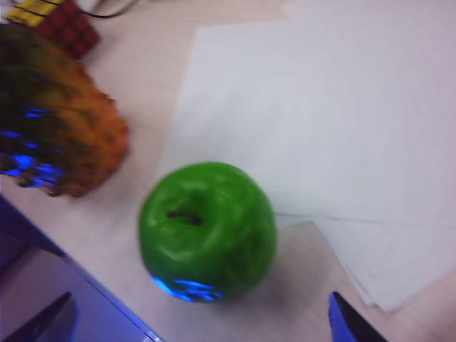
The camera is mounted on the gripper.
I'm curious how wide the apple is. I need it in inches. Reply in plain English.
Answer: Looks like 3 inches.
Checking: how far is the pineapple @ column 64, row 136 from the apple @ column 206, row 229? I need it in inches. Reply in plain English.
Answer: Close to 5 inches.
